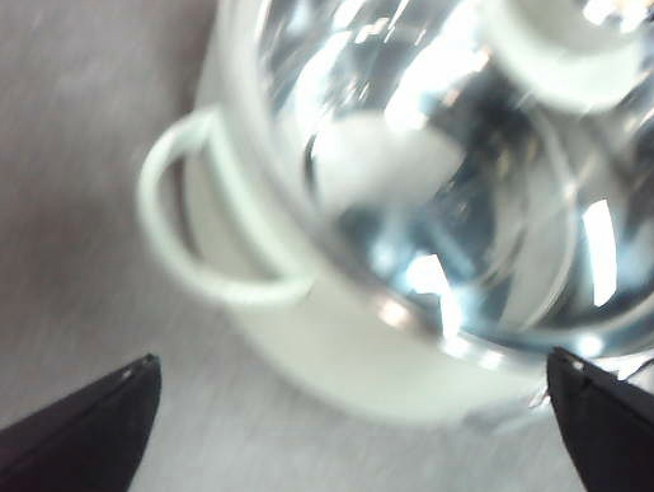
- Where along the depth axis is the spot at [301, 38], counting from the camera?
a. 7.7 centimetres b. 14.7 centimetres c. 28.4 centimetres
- c. 28.4 centimetres
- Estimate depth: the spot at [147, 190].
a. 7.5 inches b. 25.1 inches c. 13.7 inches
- a. 7.5 inches
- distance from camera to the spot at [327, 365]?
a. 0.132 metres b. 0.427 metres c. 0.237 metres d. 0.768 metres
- c. 0.237 metres
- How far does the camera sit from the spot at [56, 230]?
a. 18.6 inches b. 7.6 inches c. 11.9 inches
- c. 11.9 inches
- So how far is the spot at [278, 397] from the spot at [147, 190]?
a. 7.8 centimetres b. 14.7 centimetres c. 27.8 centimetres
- b. 14.7 centimetres
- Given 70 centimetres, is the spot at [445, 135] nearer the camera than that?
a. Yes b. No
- a. Yes
